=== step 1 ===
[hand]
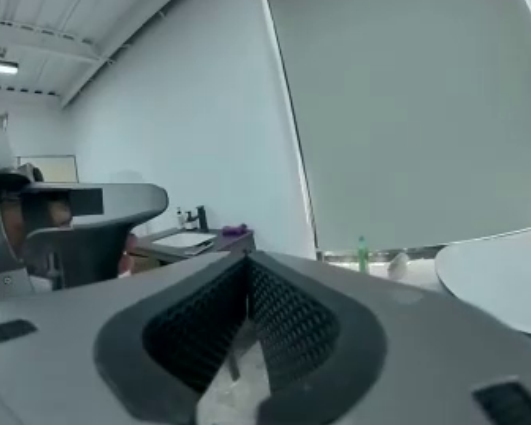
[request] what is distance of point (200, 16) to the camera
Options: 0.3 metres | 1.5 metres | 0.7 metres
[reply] 1.5 metres
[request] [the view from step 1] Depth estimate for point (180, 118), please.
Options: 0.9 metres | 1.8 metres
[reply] 1.8 metres
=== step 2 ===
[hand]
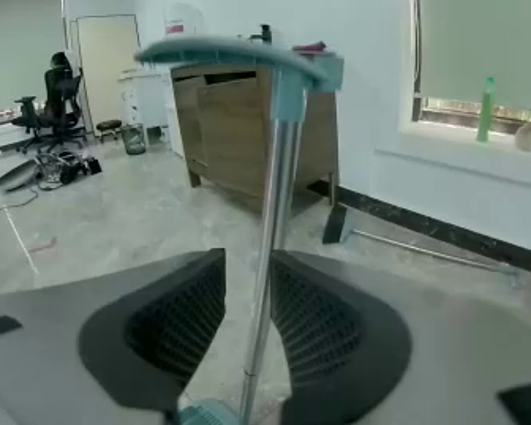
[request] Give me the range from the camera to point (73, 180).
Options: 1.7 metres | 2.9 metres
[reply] 1.7 metres
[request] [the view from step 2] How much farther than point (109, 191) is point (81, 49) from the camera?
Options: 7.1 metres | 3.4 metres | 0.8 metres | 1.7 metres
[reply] 0.8 metres
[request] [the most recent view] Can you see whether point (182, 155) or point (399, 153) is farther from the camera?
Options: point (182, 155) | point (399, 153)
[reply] point (182, 155)
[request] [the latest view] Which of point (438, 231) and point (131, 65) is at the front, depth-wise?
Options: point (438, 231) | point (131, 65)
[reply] point (438, 231)
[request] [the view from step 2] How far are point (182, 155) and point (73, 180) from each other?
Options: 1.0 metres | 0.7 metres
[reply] 1.0 metres
